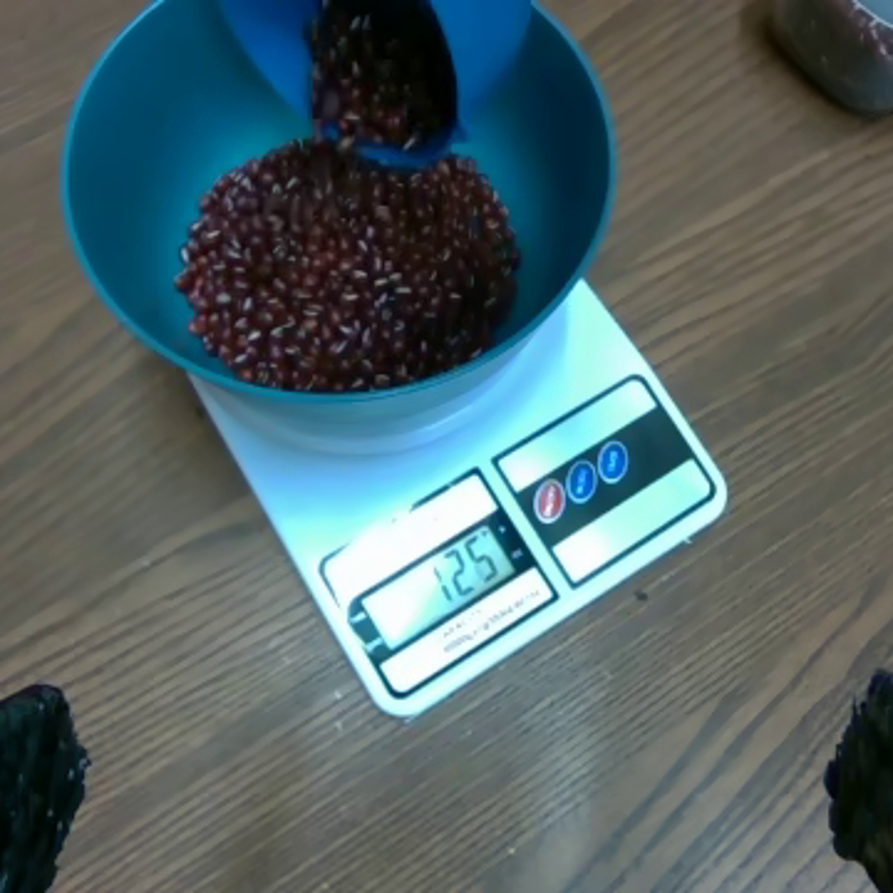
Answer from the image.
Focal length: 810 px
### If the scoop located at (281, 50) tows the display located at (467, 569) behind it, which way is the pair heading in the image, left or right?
Left

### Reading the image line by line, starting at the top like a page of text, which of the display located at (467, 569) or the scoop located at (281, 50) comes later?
The display

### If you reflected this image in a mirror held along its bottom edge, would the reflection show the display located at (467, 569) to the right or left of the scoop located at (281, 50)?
Right

